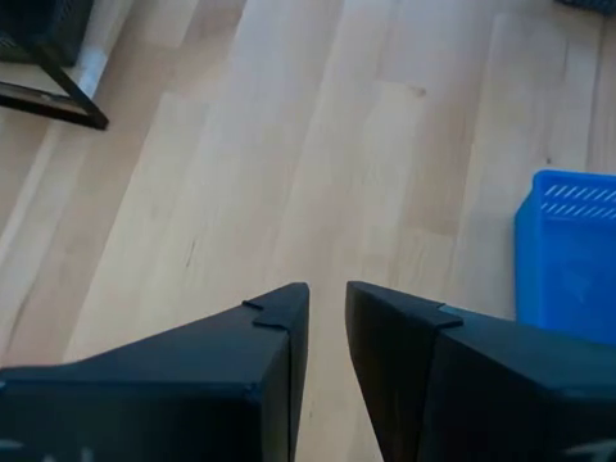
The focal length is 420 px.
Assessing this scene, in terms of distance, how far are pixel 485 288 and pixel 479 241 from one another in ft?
0.12

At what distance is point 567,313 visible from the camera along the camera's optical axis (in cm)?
33.5

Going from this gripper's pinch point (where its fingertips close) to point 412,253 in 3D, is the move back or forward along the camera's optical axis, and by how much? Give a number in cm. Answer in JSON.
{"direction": "forward", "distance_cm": 23.5}

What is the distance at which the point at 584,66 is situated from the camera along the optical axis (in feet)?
1.28

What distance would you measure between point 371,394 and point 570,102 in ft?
1.31

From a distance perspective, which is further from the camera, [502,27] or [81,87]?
[502,27]

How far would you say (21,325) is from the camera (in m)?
0.32

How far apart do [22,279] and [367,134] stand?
320 mm

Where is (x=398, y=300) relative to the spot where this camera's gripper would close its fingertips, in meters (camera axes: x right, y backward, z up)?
(0.014, 0.026, 0.006)

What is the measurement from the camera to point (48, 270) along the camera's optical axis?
333mm

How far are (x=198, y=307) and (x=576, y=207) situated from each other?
30.4 cm

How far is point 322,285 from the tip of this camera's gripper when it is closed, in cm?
22.8

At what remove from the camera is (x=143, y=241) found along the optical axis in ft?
1.12

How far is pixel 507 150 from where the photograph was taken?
369 mm

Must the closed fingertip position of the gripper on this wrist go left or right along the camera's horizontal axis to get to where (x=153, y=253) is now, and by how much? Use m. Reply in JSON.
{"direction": "left", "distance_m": 0.133}

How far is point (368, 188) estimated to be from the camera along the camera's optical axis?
358 mm

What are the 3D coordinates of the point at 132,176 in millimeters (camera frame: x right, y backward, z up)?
(-154, -355, 48)

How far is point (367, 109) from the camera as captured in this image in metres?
0.38

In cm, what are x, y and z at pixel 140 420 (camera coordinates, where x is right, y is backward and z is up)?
(-1.4, -3.4, -1.6)

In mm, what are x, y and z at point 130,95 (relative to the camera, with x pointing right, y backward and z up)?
(-166, -375, 126)

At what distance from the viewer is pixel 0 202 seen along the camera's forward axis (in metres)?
0.35

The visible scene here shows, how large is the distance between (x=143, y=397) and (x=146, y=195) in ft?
1.13

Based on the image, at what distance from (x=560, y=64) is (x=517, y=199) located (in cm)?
14.1
